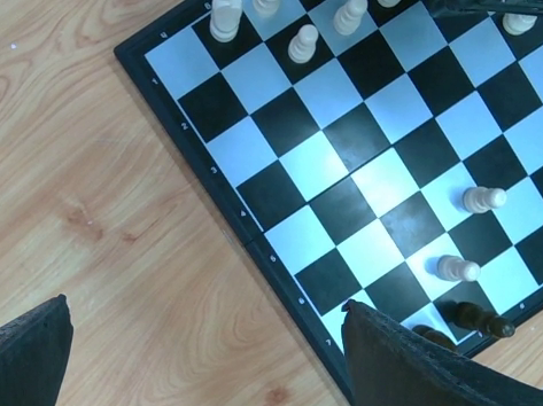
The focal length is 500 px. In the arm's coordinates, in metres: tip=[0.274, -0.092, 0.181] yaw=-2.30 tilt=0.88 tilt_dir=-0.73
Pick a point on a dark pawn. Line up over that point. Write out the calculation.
Dark pawn: at (476, 319)
Spot straight below the gripper: (206, 275)
Error right in the image ≈ 0.160 m
Error up in the image ≈ -0.023 m
Image right, in the arm's axes = (cos(yaw), sin(yaw)) = (cos(-2.30), sin(-2.30)) = (-0.666, -0.746)
Image up, in the arm's axes = (-sin(yaw), cos(yaw)) = (0.746, -0.666)
Move = error right × image right + error up × image up = 0.160 × (-0.666, -0.746) + (-0.023) × (0.746, -0.666) = (-0.124, -0.104) m
Target = tip + move = (0.274, -0.092) + (-0.124, -0.104) = (0.150, -0.196) m
Length of the move = √((-0.124)² + (-0.104)²) = 0.162 m
Lined up already (within 0.02 m)? 0.162 ≥ 0.02, so no
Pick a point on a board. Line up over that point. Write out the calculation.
Board: at (339, 147)
Spot straight below the gripper: (206, 275)
Error right in the image ≈ 0.080 m
Error up in the image ≈ 0.080 m
Image right, in the arm's axes = (cos(yaw), sin(yaw)) = (cos(-2.30), sin(-2.30)) = (-0.666, -0.746)
Image up, in the arm's axes = (-sin(yaw), cos(yaw)) = (0.746, -0.666)
Move = error right × image right + error up × image up = 0.080 × (-0.666, -0.746) + 0.080 × (0.746, -0.666) = (0.006, -0.113) m
Target = tip + move = (0.274, -0.092) + (0.006, -0.113) = (0.280, -0.205) m
Length of the move = √(0.006² + (-0.113)²) = 0.113 m
Lined up already (within 0.02 m)? 0.113 ≥ 0.02, so no
